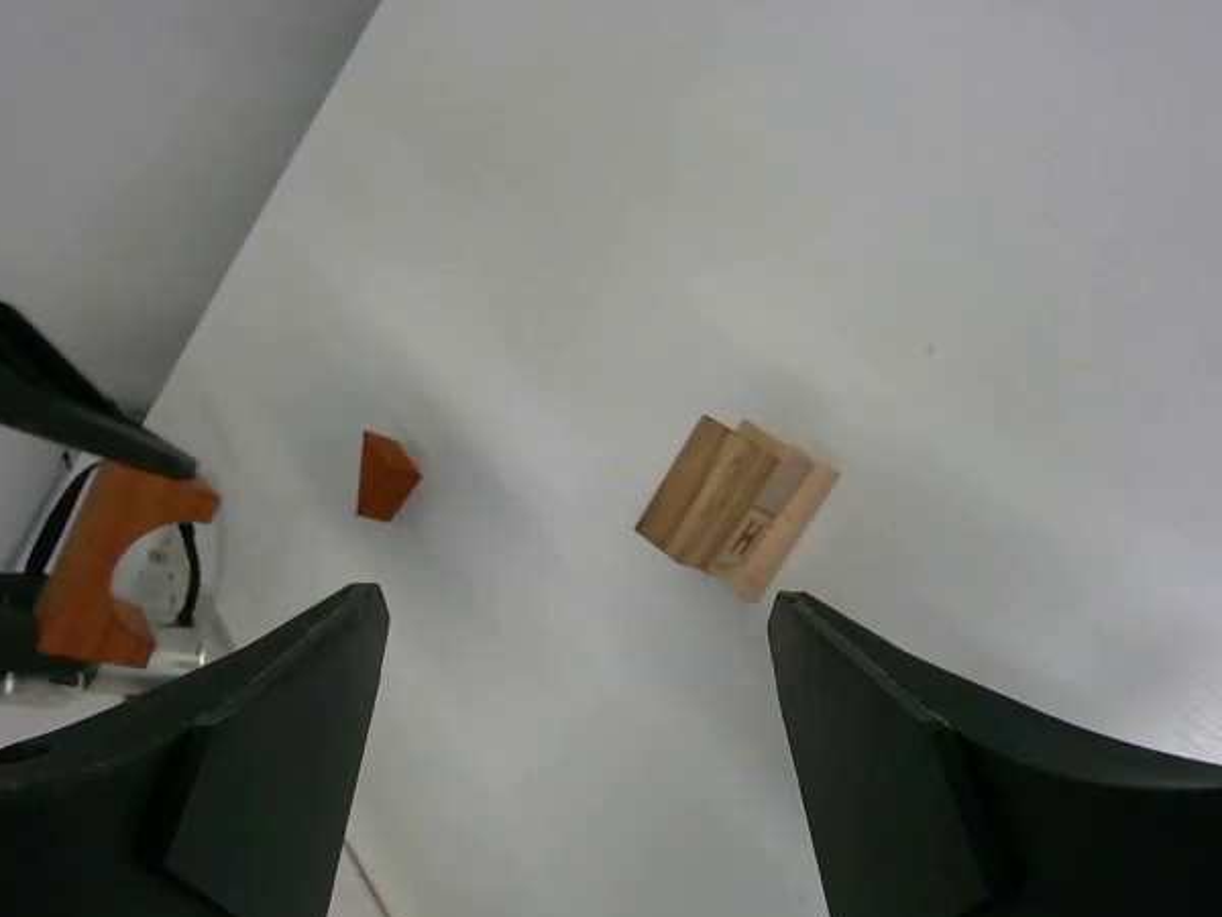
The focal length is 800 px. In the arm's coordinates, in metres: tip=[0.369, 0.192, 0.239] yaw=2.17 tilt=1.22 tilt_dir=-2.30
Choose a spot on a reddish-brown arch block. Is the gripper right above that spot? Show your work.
Reddish-brown arch block: pixel (84, 622)
Where the gripper would land: (888, 683)
Offset right in the picture: about -0.168 m
Offset up in the picture: about 0.012 m
Picture right, in the arm's axes = (cos(yaw), sin(yaw)) = (cos(2.17), sin(2.17)) = (-0.564, 0.826)
Picture up, in the arm's axes = (-sin(yaw), cos(yaw)) = (-0.826, -0.564)
Move = offset right * picture right + offset up * picture up = -0.168 * (-0.564, 0.826) + 0.012 * (-0.826, -0.564) = (0.085, -0.146) m
Goal = tip + move = (0.369, 0.192) + (0.085, -0.146) = (0.454, 0.046) m
Length of the move = sqrt(0.085^2 + (-0.146)^2) = 0.169 m
Lined up (within 0.02 m)? 0.169 >= 0.02, so no
